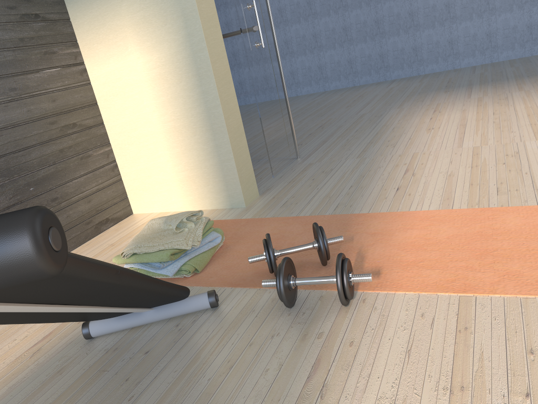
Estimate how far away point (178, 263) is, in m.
2.218
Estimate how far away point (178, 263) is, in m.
2.162
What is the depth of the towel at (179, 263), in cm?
221.7
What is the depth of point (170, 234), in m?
2.120
